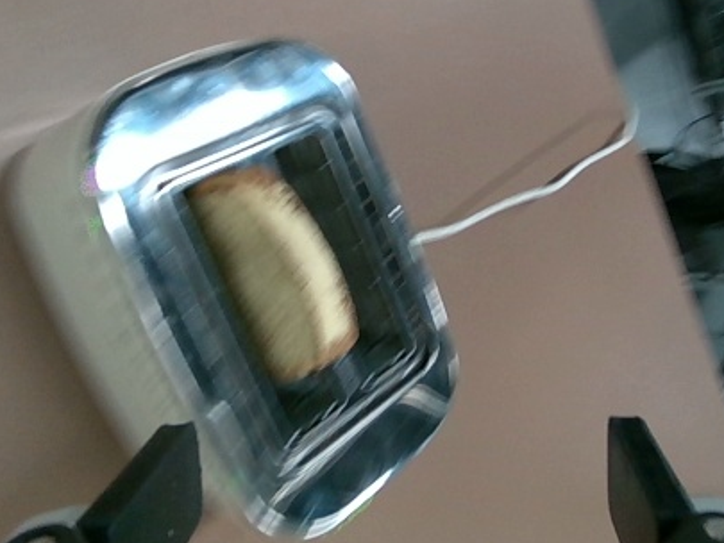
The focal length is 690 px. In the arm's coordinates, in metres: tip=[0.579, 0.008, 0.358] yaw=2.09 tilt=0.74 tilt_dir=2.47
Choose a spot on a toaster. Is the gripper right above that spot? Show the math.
Toaster: at (56, 213)
Spot straight below the gripper: (120, 354)
Offset right in the picture ≈ -0.027 m
Offset up in the picture ≈ 0.070 m
Picture right, in the arm's axes = (cos(yaw), sin(yaw)) = (cos(2.09), sin(2.09)) = (-0.496, 0.868)
Picture up, in the arm's axes = (-sin(yaw), cos(yaw)) = (-0.868, -0.496)
Move = offset right * picture right + offset up * picture up = -0.027 * (-0.496, 0.868) + 0.070 * (-0.868, -0.496) = (-0.047, -0.058) m
Goal = tip + move = (0.579, 0.008) + (-0.047, -0.058) = (0.532, -0.050) m
Length of the move = sqrt((-0.047)^2 + (-0.058)^2) = 0.075 m
Lined up (within 0.02 m)? 0.075 >= 0.02, so no
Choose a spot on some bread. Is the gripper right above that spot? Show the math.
Bread: at (272, 277)
Spot straight below the gripper: (120, 354)
Offset right in the picture ≈ 0.055 m
Offset up in the picture ≈ 0.036 m
Picture right, in the arm's axes = (cos(yaw), sin(yaw)) = (cos(2.09), sin(2.09)) = (-0.496, 0.868)
Picture up, in the arm's axes = (-sin(yaw), cos(yaw)) = (-0.868, -0.496)
Move = offset right * picture right + offset up * picture up = 0.055 * (-0.496, 0.868) + 0.036 * (-0.868, -0.496) = (-0.059, 0.030) m
Goal = tip + move = (0.579, 0.008) + (-0.059, 0.030) = (0.520, 0.038) m
Length of the move = sqrt((-0.059)^2 + 0.030^2) = 0.066 m
Lined up (within 0.02 m)? 0.066 >= 0.02, so no
